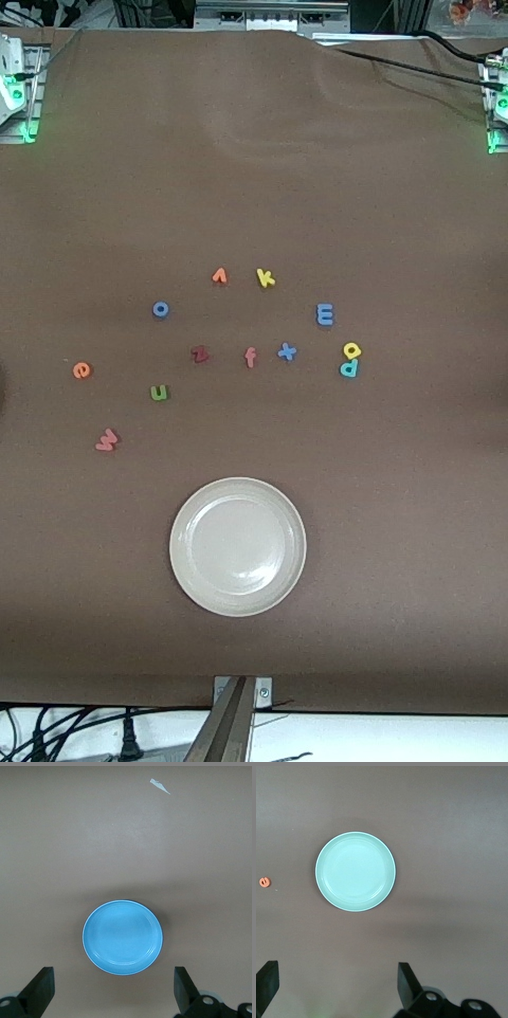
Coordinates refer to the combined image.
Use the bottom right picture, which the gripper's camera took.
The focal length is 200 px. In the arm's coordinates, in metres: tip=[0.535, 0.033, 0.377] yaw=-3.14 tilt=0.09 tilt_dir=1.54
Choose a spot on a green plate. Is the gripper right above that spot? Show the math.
Green plate: at (355, 870)
Going straight down, the gripper lands at: (348, 886)
Error right in the picture ≈ 0.019 m
Error up in the picture ≈ 0.042 m
Picture right, in the arm's axes = (cos(yaw), sin(yaw)) = (cos(-3.14), sin(-3.14)) = (-1.000, -0.002)
Picture up, in the arm's axes = (-sin(yaw), cos(yaw)) = (0.002, -1.000)
Move = error right × picture right + error up × picture up = 0.019 × (-1.000, -0.002) + 0.042 × (0.002, -1.000) = (-0.019, -0.042) m
Target = tip + move = (0.535, 0.033) + (-0.019, -0.042) = (0.516, -0.009) m
Length of the move = √((-0.019)² + (-0.042)²) = 0.046 m
Lined up (within 0.02 m)? 0.046 ≥ 0.02, so no
